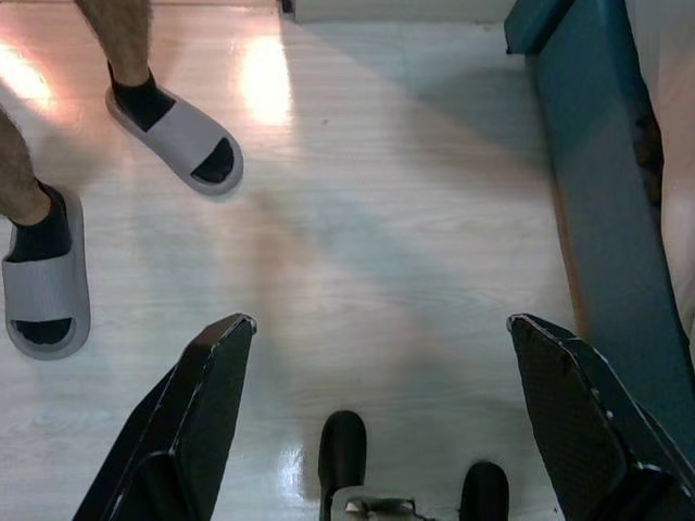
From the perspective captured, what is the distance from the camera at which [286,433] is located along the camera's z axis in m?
0.631

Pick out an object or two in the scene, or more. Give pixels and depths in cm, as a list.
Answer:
- pale floor [358,216]: 72.6 cm

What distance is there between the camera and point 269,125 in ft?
2.448

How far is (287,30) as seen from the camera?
81.2 cm

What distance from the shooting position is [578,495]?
7.9cm

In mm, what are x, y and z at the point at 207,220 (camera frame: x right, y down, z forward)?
(-224, -60, 692)

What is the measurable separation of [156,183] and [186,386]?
2.280 feet

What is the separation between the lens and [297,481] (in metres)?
0.616

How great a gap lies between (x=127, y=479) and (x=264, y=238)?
0.640 m

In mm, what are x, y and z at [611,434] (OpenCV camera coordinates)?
(41, 28, 69)

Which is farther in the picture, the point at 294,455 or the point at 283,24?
the point at 283,24

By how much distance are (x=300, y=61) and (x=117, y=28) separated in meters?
0.318

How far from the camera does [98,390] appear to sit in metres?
0.613

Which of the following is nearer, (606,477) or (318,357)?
(606,477)

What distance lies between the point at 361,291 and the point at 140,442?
624mm

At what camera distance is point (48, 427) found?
596 mm

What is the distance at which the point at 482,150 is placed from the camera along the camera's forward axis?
2.681ft

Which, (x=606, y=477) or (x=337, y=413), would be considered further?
(x=337, y=413)
